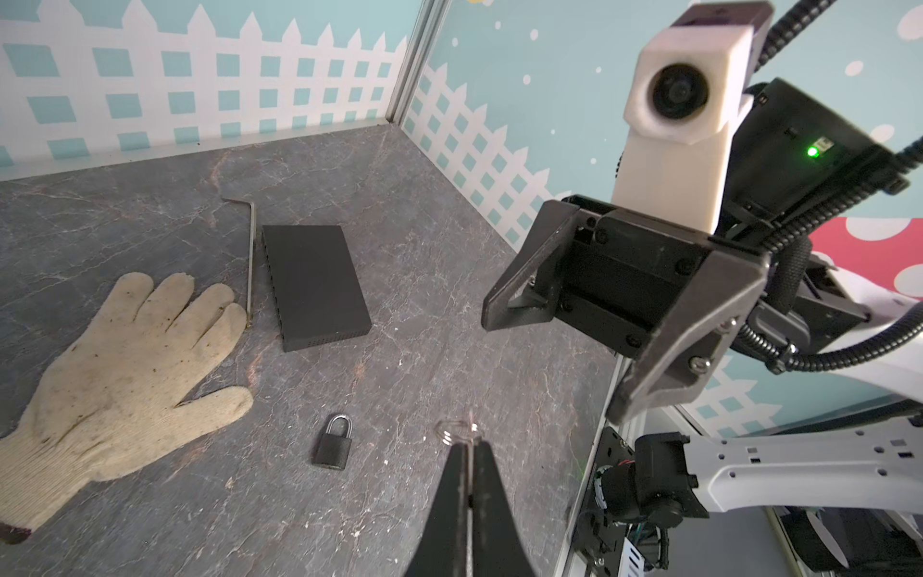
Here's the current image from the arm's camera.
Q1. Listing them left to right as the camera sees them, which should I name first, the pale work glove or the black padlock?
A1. the pale work glove

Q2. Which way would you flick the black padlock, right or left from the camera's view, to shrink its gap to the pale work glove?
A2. left

